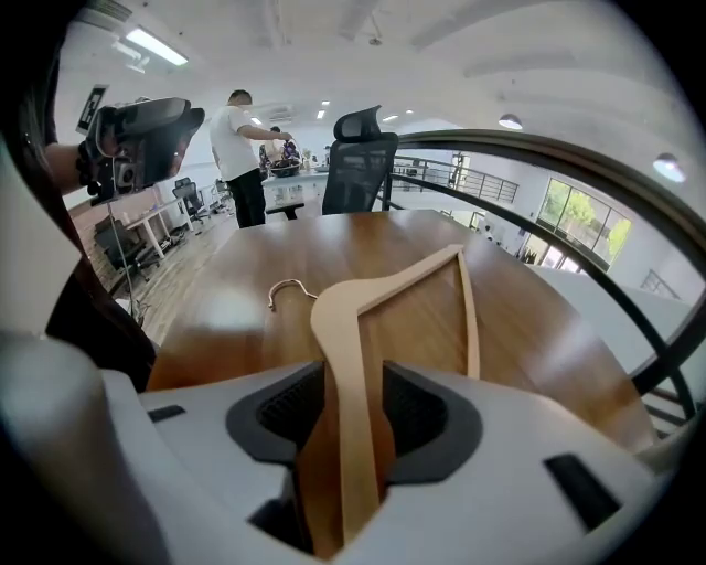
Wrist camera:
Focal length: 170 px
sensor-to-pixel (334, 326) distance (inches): 6.0
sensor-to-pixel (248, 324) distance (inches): 6.3
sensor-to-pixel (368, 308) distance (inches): 7.1
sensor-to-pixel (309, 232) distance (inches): 13.7
